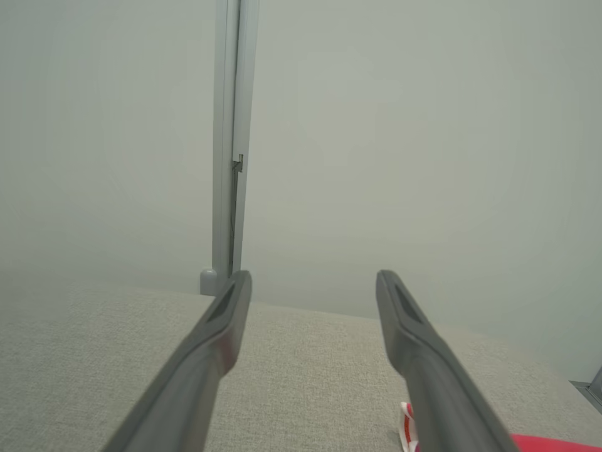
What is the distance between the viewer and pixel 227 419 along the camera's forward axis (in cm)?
21.2

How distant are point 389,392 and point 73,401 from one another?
248 mm

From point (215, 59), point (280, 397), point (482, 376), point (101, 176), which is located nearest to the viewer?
point (280, 397)

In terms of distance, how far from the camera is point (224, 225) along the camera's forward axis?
67.7 cm

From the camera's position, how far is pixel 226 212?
668 millimetres

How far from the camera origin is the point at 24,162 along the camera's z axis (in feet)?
2.116

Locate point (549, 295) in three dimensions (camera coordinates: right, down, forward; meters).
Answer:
(0.566, 0.157, 0.674)

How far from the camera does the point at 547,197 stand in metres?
0.609

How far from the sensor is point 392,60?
55.6 centimetres

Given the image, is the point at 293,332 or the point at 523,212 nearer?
the point at 293,332

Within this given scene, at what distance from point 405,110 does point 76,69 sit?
1.995 feet

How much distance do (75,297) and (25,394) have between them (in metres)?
0.150

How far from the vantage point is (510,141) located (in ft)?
1.911

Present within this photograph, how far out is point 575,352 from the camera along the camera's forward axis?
0.716 meters

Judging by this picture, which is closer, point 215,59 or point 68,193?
point 215,59

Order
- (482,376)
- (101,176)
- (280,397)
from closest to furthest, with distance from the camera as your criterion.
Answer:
(280,397) → (482,376) → (101,176)

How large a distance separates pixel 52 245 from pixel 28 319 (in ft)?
1.697

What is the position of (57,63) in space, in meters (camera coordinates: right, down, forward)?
(-0.447, -0.298, 0.584)

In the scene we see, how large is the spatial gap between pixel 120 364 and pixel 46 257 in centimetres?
64.2

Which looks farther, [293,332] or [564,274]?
[564,274]

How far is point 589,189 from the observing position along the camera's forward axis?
23.54 inches

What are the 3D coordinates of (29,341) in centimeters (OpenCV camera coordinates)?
(-23.6, 10.0, 25.9)

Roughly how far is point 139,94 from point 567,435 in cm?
76.9
